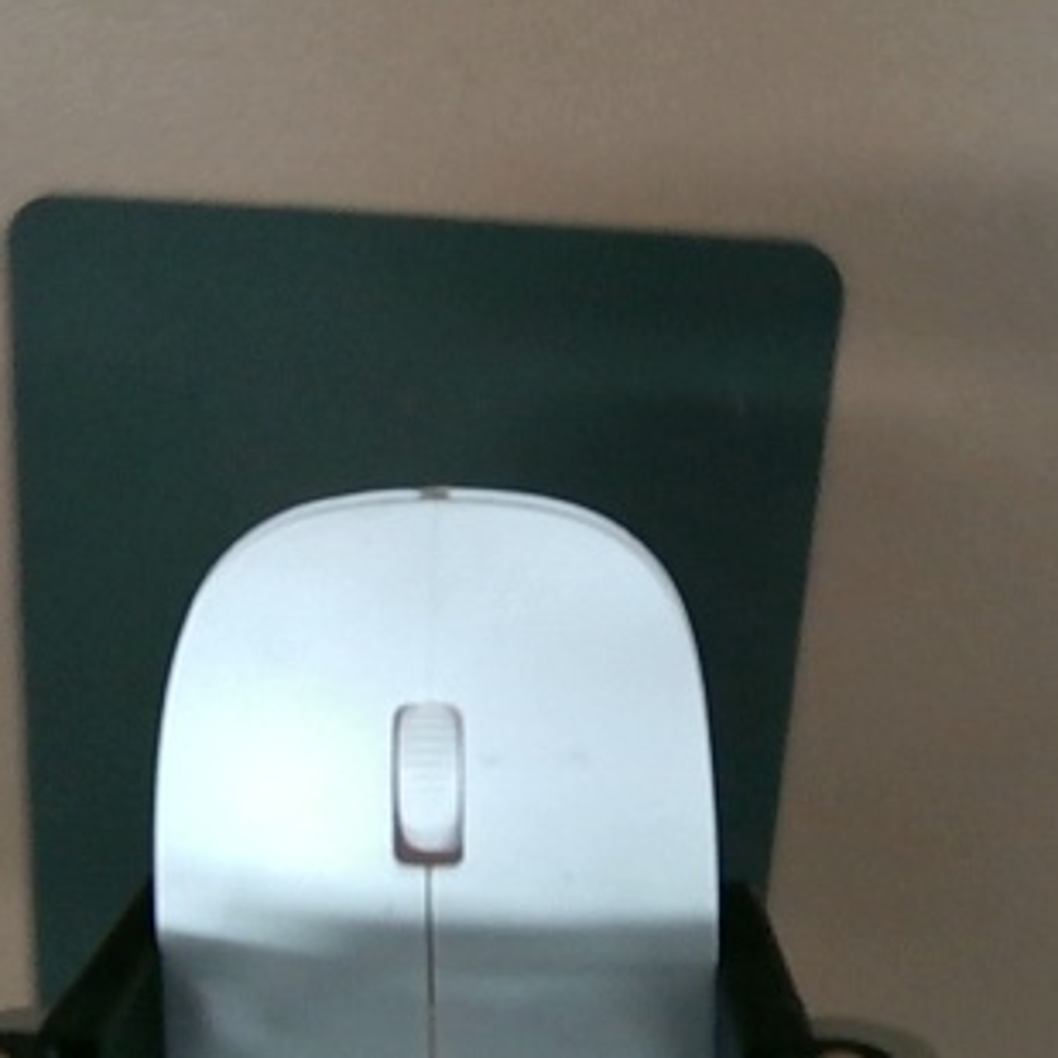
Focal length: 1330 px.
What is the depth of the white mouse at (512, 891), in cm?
13.6
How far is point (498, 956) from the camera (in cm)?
13.3
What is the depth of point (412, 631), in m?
0.13
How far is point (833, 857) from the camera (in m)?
0.29
